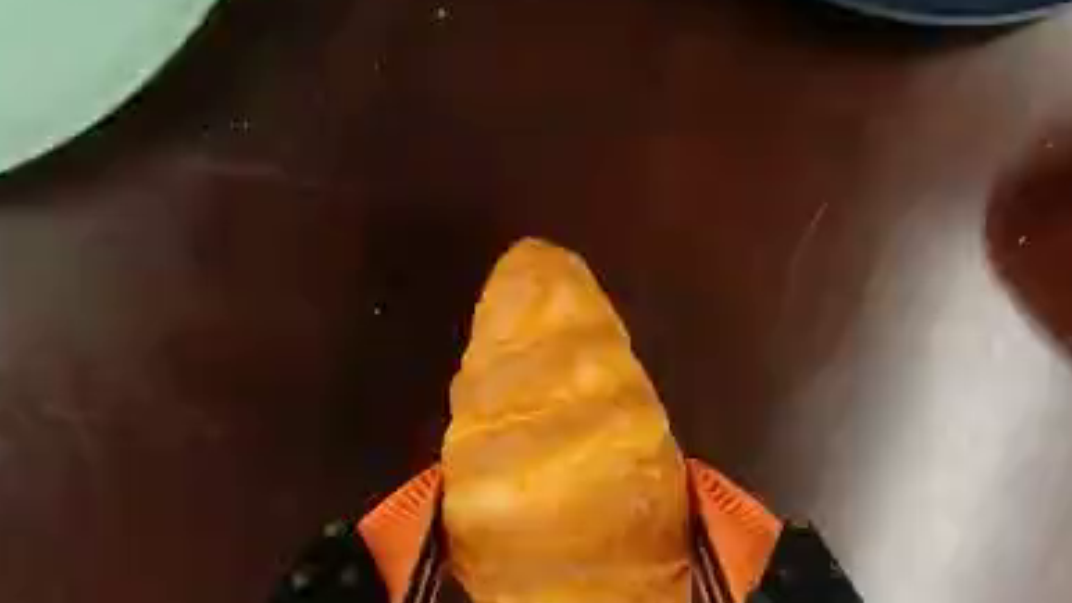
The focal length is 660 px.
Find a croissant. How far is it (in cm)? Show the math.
Position in the image: (567, 498)
Edges: (447, 498), (688, 486)
Apparent size = √((688 − 447)² + (498 − 486)²) = 241 px
Physical size ≈ 6.1 cm
Depth = focal length × physical size ÷ apparent size = 660 × 6.1 ÷ 241 = 16.7 cm
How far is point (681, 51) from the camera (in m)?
0.204
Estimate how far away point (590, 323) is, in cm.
16.8
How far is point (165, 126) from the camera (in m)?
0.192
